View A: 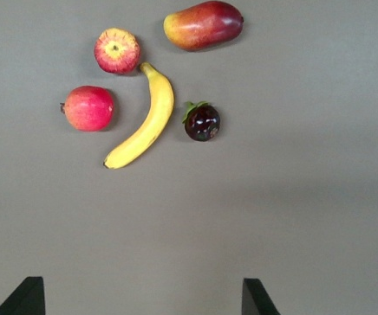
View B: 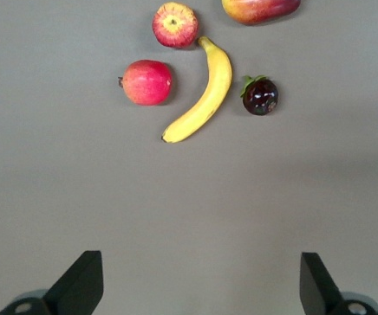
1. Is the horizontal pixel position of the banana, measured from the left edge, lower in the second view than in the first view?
No.
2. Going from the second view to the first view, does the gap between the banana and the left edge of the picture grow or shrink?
Shrink.
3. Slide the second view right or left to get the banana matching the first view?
Left.
